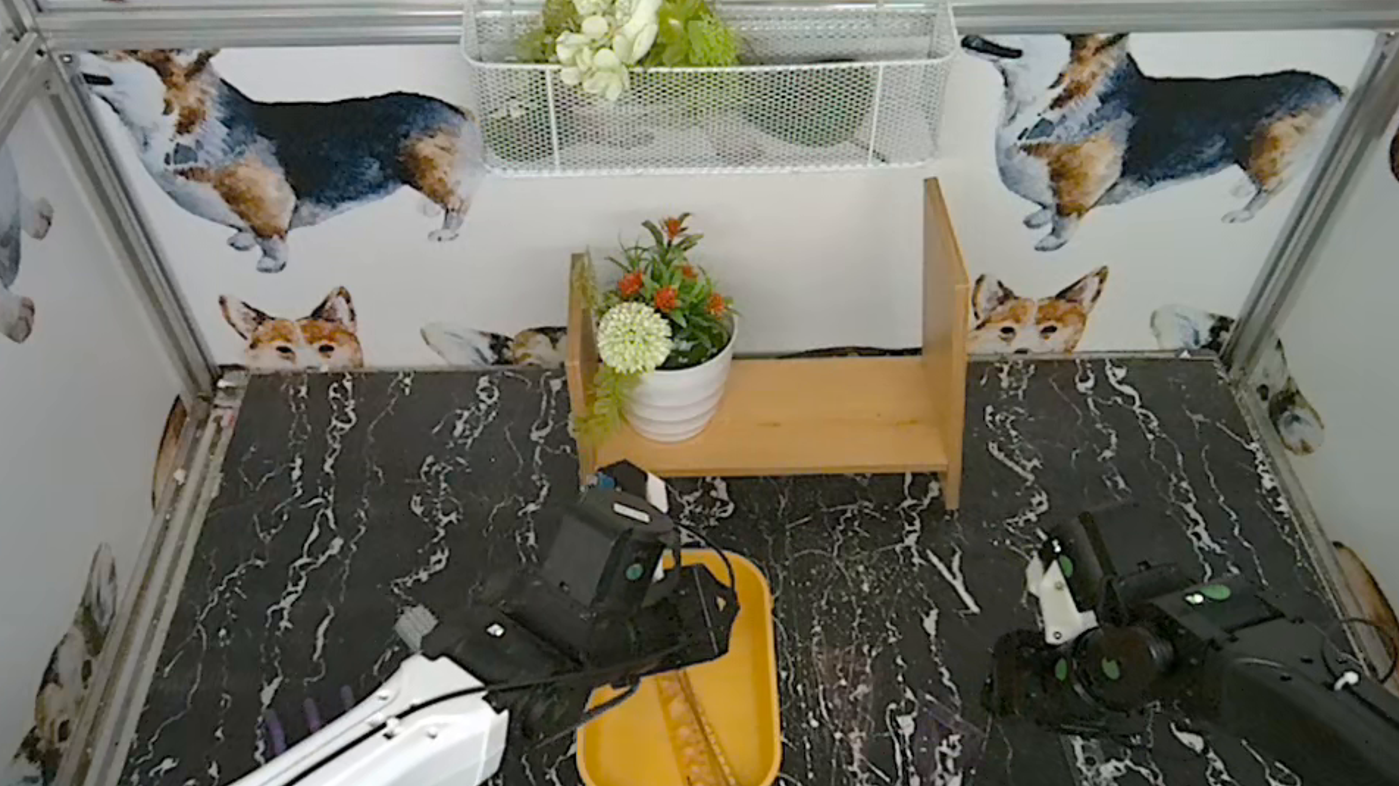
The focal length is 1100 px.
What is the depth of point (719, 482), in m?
1.140
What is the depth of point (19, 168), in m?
0.932
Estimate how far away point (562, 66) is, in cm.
84.4
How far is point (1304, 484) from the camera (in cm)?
118.9
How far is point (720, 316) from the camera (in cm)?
101.7
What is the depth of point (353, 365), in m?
1.270
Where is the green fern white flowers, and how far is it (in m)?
(616, 11), 0.810 m
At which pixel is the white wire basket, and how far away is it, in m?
(572, 77), 0.848 m
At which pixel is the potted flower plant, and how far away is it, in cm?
(663, 332), 95.4 cm
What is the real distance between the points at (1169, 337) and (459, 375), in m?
0.822
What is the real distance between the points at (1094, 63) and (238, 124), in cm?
80.2
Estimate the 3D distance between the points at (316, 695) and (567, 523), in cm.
46.7
